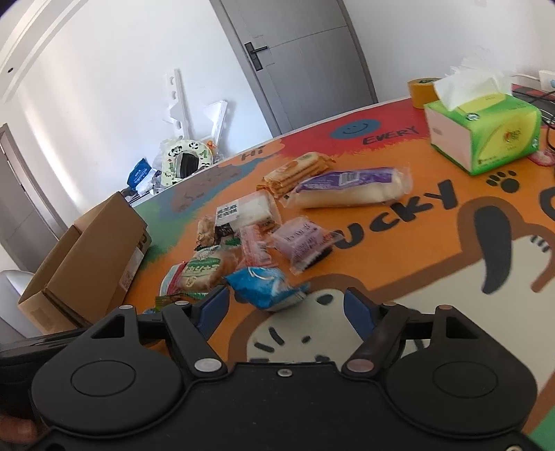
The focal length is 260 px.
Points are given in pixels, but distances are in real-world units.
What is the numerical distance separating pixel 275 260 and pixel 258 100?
178.5 centimetres

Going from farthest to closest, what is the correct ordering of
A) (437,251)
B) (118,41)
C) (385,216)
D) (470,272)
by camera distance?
1. (118,41)
2. (385,216)
3. (437,251)
4. (470,272)

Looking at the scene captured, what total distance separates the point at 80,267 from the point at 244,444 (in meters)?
0.292

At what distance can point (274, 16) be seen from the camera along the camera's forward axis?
1356 millimetres

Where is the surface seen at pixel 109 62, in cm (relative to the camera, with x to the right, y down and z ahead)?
(-140.2, -133.2, 137.9)

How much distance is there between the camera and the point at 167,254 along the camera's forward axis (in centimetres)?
33.4

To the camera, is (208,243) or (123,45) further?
(123,45)

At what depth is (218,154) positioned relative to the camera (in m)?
1.767

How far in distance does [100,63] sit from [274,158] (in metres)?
2.112

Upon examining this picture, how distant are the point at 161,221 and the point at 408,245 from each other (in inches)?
16.43

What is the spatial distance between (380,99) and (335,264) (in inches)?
73.84

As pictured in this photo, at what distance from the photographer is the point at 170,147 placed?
1539 mm

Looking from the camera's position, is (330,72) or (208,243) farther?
(330,72)

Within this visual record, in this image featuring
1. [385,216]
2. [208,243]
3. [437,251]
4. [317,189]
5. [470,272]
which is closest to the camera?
[470,272]

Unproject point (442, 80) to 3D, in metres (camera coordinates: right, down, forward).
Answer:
(0.178, -0.168, 0.216)

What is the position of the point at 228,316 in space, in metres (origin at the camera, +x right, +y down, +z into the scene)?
(-0.048, 0.074, 0.208)

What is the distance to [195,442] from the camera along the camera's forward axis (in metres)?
0.033

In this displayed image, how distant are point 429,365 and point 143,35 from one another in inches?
88.11

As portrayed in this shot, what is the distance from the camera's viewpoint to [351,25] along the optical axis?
137.6 cm

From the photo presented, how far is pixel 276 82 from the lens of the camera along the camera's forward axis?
1654 millimetres

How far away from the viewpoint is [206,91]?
5.412ft

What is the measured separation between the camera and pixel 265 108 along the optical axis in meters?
1.765

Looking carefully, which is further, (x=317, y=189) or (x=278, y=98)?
(x=278, y=98)
